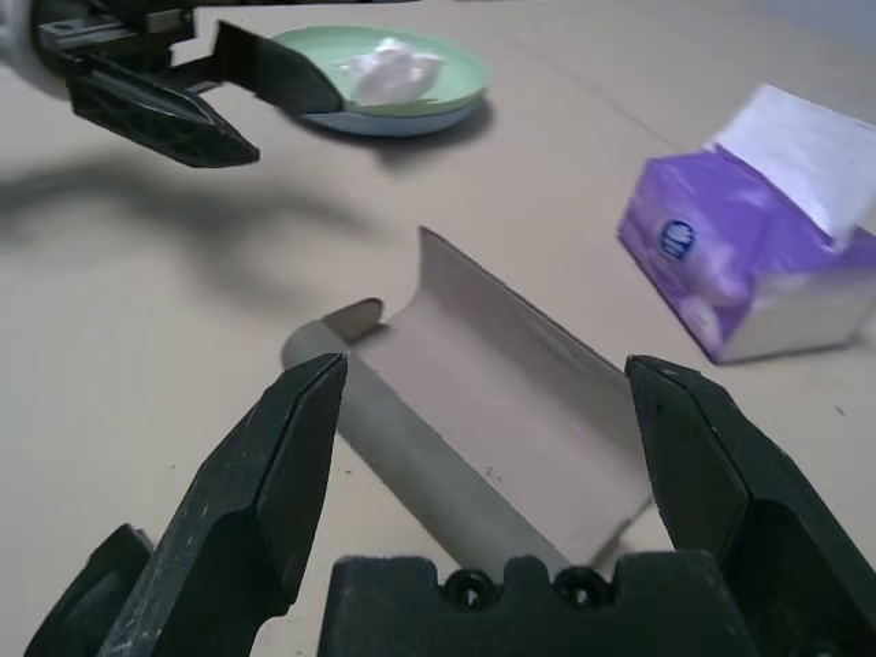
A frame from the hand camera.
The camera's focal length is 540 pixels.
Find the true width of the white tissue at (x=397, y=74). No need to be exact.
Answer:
4 cm.
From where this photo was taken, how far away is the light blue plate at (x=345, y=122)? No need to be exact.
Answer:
39 cm.
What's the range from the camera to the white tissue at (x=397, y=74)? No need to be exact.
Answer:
36 cm.
